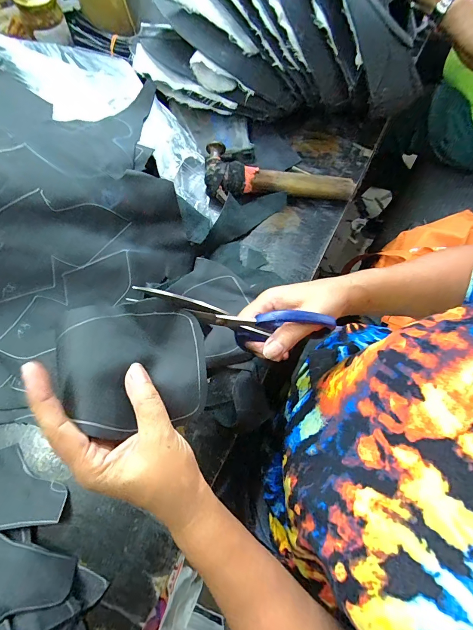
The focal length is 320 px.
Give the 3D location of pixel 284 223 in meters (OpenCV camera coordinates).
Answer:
(0.071, -0.135, 0.469)

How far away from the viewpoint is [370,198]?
137.5cm

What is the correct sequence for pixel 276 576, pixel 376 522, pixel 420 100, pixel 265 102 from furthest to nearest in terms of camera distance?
1. pixel 420 100
2. pixel 265 102
3. pixel 276 576
4. pixel 376 522

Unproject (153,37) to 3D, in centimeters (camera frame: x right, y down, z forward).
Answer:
(-12.3, -41.0, 46.7)

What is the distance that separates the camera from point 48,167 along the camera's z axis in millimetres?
342

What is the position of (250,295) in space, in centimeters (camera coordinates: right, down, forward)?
(1.8, -2.6, 41.8)

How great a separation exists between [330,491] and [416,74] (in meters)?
0.735

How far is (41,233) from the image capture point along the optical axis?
358 millimetres

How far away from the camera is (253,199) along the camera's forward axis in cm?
47.0

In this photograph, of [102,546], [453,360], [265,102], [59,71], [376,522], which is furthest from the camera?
[265,102]

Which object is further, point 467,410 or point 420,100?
point 420,100

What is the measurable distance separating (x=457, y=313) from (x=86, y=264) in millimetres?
382

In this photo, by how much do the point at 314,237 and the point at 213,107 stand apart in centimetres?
26.0

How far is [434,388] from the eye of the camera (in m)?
0.236

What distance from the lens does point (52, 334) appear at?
1.264ft

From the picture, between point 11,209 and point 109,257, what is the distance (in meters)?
0.110

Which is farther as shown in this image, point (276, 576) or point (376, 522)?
point (276, 576)

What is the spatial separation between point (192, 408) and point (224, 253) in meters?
0.241

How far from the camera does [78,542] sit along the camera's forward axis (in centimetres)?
32.5

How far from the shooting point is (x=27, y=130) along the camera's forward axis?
36.7cm

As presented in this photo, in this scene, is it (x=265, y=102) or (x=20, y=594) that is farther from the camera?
(x=265, y=102)

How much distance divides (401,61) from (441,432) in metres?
0.592

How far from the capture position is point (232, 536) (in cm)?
25.0
